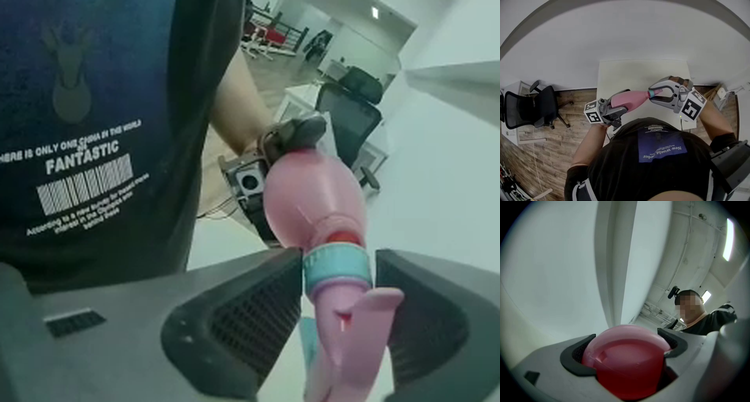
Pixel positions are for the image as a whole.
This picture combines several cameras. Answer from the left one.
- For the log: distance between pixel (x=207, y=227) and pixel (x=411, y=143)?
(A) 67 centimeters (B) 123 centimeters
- B
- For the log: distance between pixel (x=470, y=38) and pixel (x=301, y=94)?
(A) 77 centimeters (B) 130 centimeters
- B
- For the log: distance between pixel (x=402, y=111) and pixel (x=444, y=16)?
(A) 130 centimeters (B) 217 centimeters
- A
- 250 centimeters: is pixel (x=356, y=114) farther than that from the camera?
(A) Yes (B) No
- B
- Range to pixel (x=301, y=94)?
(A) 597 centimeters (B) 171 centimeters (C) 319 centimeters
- B
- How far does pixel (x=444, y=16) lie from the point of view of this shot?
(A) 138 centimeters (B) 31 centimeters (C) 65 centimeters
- A
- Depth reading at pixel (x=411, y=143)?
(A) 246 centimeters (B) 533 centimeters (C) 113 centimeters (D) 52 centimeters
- C
